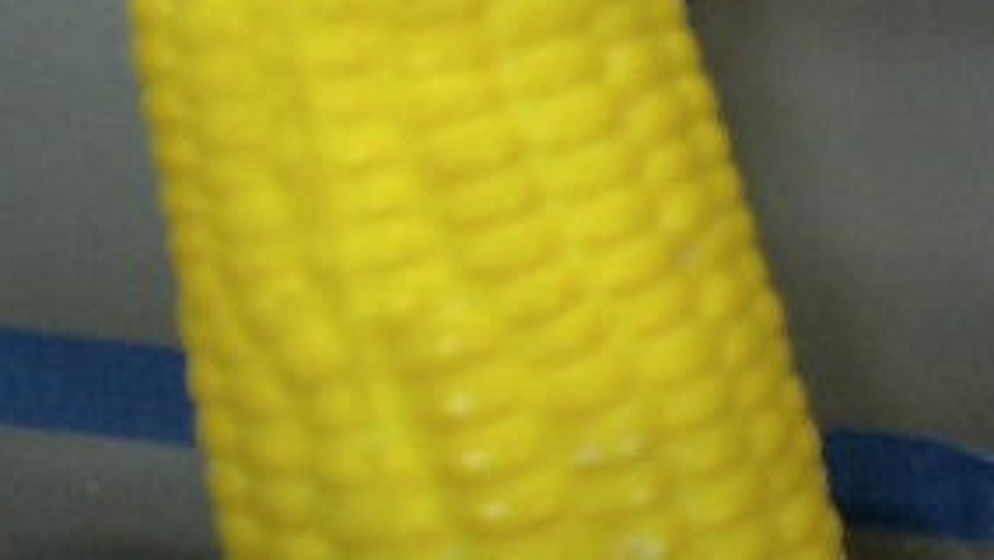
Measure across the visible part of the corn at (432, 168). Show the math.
Real span ≈ 4.2 cm
Edge pixels: (169, 237), (711, 96)
Span in pixels = sqrt((711 - 169)^2 + (237 - 96)^2) = 560 px
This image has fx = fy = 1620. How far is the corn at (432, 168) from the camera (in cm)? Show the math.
Depth = focal length * real span / span in pixels = 1620 * 4.2 / 560 = 12.2 cm
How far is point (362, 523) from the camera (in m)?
0.114
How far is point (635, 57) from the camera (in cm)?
11.7
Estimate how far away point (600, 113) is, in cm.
11.5
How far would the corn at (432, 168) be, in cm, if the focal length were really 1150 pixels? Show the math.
Depth = focal length * real span / span in pixels = 1150 * 4.2 / 560 = 8.6 cm
